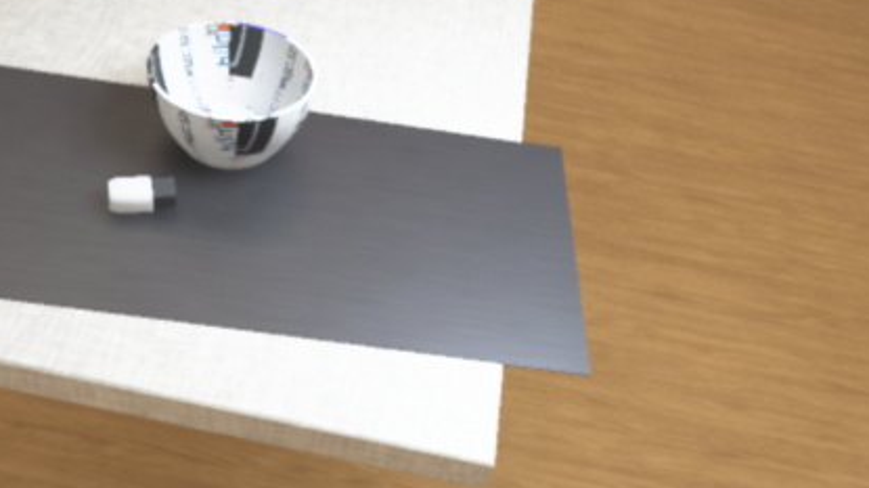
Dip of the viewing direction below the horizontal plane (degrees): 43°
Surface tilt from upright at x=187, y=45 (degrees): 10°
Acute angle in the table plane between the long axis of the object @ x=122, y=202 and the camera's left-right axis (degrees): 15°
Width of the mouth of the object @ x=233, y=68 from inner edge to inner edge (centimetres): 12.2 centimetres
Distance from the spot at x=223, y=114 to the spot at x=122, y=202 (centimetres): 14.0 centimetres
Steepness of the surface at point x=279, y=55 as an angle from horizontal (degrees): 78°
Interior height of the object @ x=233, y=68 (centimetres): 6.3 centimetres
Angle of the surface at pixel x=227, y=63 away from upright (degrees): 22°
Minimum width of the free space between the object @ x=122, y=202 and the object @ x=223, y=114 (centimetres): 2.9 centimetres
